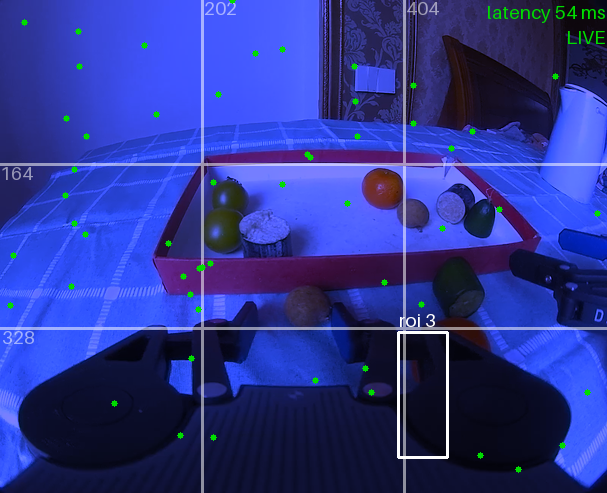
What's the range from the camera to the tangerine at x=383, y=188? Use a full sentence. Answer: The tangerine at x=383, y=188 is at a depth of 254 millimetres.
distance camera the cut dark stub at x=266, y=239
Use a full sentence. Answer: The camera sees the cut dark stub at x=266, y=239 at a depth of 180 millimetres.
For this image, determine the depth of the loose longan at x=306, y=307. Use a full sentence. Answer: Seen from the camera, the loose longan at x=306, y=307 lies at a depth of 152 millimetres.
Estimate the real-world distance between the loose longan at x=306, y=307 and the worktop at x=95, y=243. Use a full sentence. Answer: The vector from the loose longan at x=306, y=307 to the worktop at x=95, y=243 has a length of 217 millimetres.
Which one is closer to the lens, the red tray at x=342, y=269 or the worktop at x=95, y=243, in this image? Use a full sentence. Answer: Of the red tray at x=342, y=269 and the worktop at x=95, y=243, the one in front from the camera's view is the red tray.
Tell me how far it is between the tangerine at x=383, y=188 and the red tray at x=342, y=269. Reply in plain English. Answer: Straight-line distance, the tangerine at x=383, y=188 to the red tray at x=342, y=269: 120 millimetres.
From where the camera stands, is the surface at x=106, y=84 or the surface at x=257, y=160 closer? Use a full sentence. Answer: In the depth comparison of the surface at x=106, y=84 and the surface at x=257, y=160, the closer one is the surface at x=257, y=160.
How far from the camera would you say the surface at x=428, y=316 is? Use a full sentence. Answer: The z-distance from the camera to the surface at x=428, y=316 is 165 millimetres.
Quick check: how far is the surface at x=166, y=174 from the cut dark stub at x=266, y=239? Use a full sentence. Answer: A string stretched from the surface at x=166, y=174 to the cut dark stub at x=266, y=239 would measure 252 millimetres.
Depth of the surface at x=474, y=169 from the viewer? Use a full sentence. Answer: The distance between the lens and the surface at x=474, y=169 is 401 millimetres.
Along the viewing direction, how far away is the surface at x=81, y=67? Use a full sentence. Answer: Looking through the camera, the surface at x=81, y=67 is about 491 millimetres away.
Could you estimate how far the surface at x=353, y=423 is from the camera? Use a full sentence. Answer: The depth at the surface at x=353, y=423 is 49 millimetres.
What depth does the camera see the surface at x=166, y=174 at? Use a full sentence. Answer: The estimated depth of the surface at x=166, y=174 from the camera is 354 millimetres.
